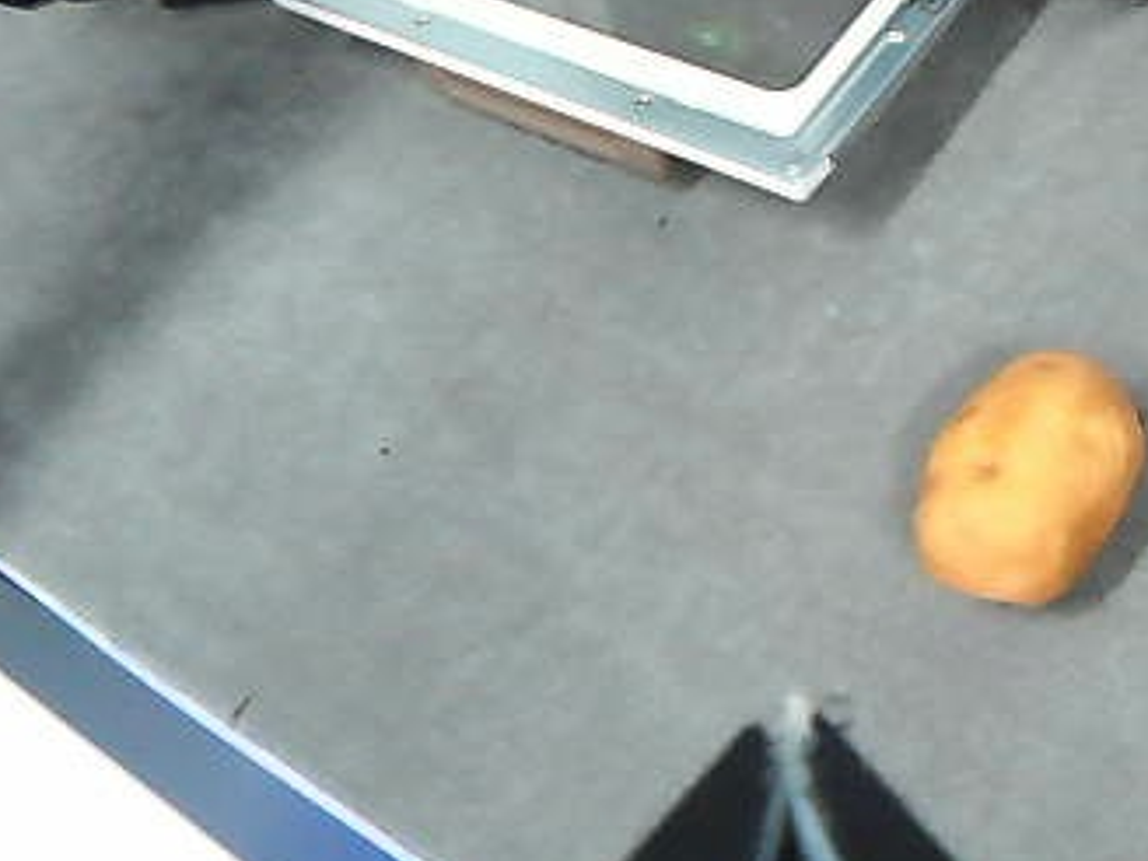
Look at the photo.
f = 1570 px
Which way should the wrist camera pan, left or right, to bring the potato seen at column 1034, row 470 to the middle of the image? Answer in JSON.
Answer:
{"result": "right"}
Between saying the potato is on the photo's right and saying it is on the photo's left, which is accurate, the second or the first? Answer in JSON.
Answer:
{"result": "the first"}
